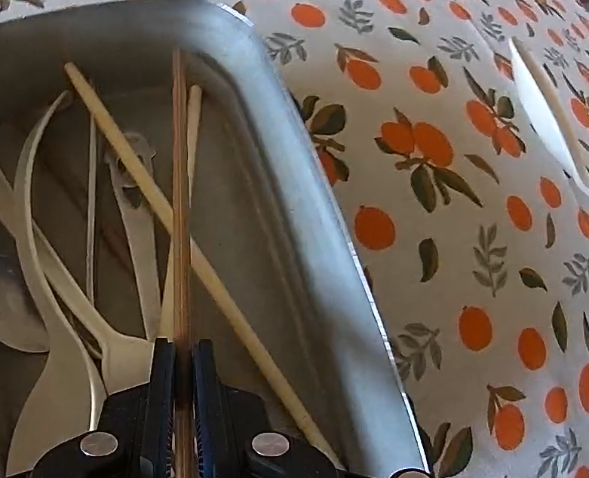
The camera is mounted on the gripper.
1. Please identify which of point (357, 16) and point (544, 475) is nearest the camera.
point (544, 475)
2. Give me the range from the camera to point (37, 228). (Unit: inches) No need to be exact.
6 inches
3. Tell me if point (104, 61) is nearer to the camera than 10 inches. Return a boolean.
true
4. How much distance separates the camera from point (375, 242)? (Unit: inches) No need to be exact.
8 inches
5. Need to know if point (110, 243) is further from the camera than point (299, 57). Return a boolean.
false
